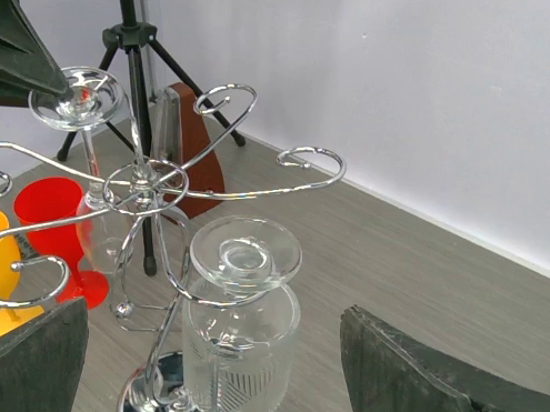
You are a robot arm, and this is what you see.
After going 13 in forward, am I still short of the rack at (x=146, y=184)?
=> no
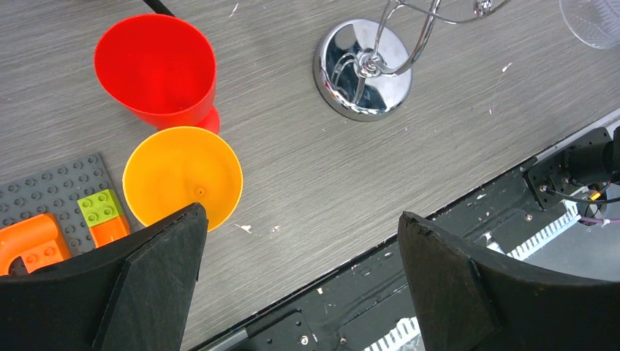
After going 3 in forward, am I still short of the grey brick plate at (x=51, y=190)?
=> yes
